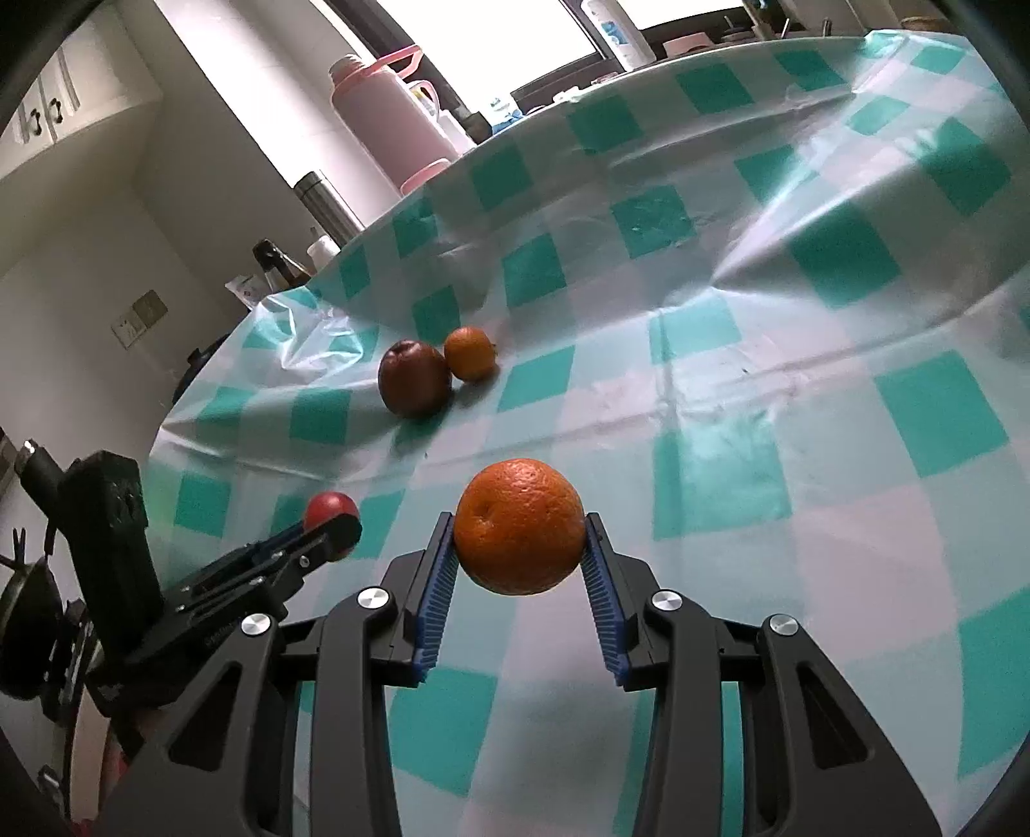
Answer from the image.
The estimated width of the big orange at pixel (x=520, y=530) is 36 millimetres.
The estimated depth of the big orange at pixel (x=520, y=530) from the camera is 99 millimetres.
